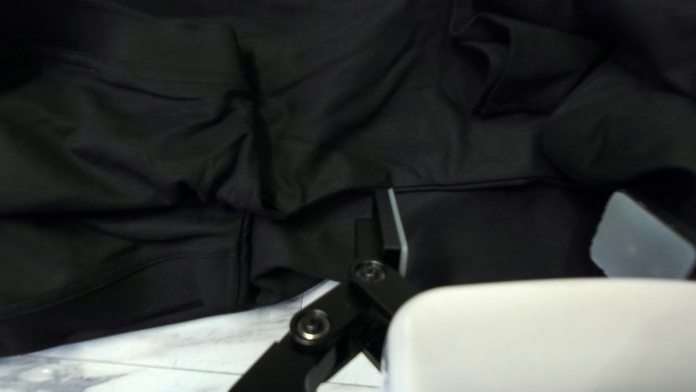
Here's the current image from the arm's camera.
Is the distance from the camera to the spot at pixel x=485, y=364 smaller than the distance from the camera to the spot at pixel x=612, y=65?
Yes.

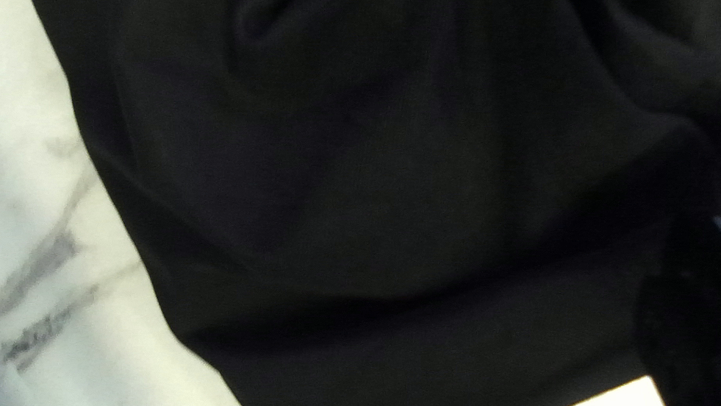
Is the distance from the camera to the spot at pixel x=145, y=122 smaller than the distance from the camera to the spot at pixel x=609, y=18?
No.

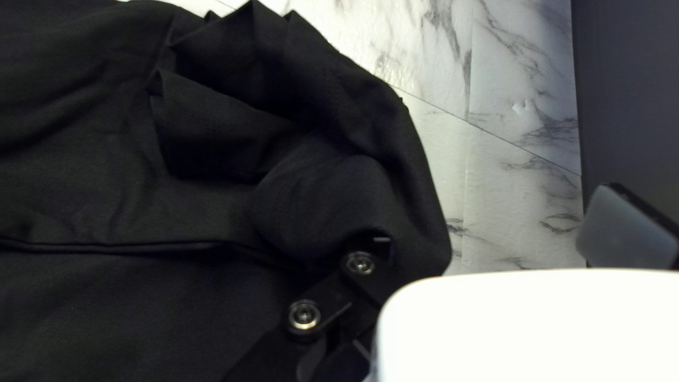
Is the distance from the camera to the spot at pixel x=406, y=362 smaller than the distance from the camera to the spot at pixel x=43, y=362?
Yes.

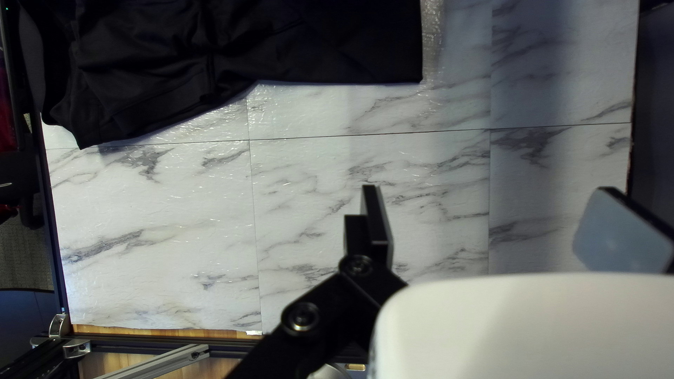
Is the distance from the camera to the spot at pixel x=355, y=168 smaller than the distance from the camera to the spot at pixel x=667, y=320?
No.

